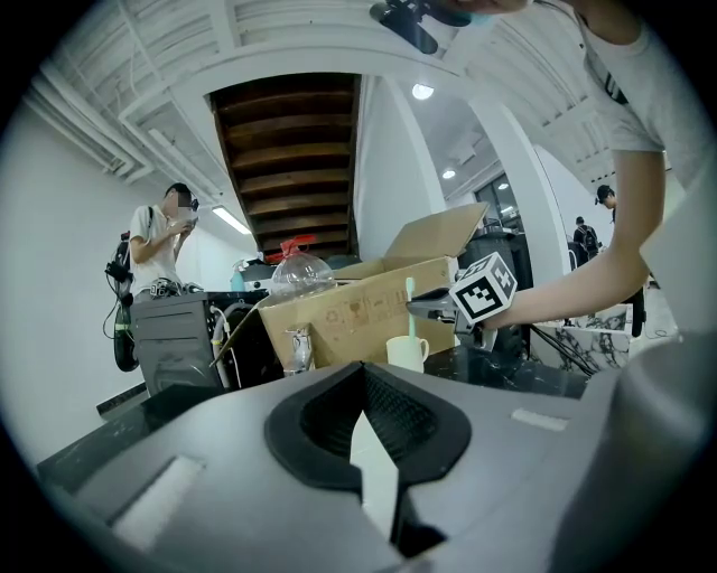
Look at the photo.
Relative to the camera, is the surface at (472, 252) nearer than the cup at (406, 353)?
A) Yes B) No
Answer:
B
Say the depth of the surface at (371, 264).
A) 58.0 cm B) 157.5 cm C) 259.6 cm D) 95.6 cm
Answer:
D
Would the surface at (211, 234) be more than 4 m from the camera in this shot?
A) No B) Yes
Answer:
A
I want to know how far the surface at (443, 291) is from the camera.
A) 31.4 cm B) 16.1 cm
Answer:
A
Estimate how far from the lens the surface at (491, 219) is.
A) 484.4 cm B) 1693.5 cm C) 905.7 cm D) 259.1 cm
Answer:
A
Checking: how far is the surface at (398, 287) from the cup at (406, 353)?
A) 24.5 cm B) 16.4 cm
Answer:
B
